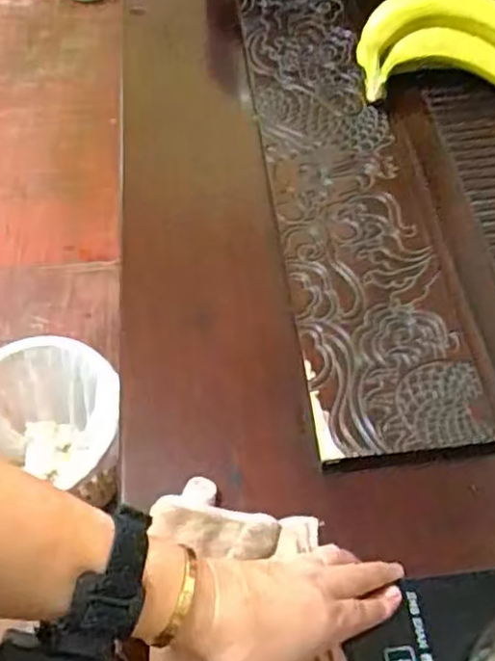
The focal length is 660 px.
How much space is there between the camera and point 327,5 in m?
0.826

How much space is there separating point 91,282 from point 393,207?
99.2cm

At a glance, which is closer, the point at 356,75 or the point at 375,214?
the point at 375,214

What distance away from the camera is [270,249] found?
656 millimetres

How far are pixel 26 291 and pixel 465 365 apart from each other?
1.206m

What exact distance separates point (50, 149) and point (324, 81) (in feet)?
4.016

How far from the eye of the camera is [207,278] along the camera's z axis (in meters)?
0.707

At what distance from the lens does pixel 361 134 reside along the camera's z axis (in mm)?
709

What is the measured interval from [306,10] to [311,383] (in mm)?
538

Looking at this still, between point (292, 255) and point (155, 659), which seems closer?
point (155, 659)

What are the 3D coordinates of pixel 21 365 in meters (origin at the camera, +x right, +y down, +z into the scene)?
(-0.392, 0.060, 1.138)

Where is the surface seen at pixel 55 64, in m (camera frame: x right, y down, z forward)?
(-0.602, -0.836, 1.981)

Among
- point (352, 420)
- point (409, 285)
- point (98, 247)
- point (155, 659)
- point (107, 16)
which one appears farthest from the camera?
point (107, 16)

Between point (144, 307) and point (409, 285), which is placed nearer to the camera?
point (409, 285)

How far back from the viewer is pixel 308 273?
0.615 m

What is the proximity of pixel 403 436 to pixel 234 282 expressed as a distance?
0.240 metres

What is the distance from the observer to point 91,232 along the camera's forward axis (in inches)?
61.62

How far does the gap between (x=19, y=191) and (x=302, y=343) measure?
1.308 meters

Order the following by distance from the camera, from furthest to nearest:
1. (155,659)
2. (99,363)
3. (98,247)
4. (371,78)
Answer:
(98,247), (99,363), (371,78), (155,659)

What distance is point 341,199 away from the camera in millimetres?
662

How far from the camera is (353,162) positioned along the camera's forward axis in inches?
26.98

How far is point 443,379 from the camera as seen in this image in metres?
0.557

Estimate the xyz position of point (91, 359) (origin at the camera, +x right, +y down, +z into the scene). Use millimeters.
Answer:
(-269, 50, 1140)
